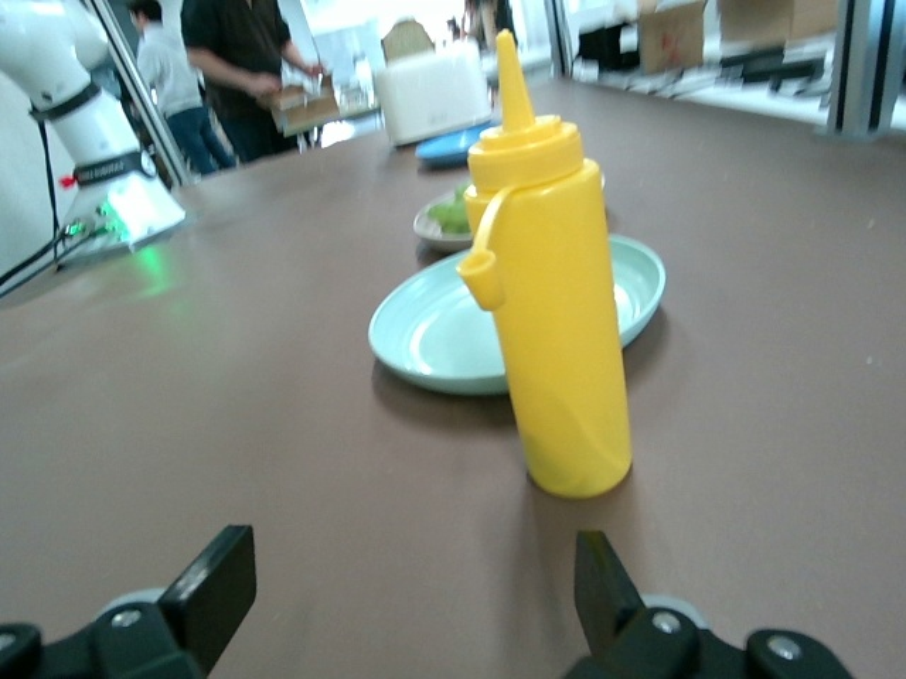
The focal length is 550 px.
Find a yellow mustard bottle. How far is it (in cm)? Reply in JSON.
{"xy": [535, 269], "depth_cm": 17.8}
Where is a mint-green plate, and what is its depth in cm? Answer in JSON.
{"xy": [432, 335], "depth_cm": 38.8}
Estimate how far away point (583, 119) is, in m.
0.979
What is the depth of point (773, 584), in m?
0.183
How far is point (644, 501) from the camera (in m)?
0.226
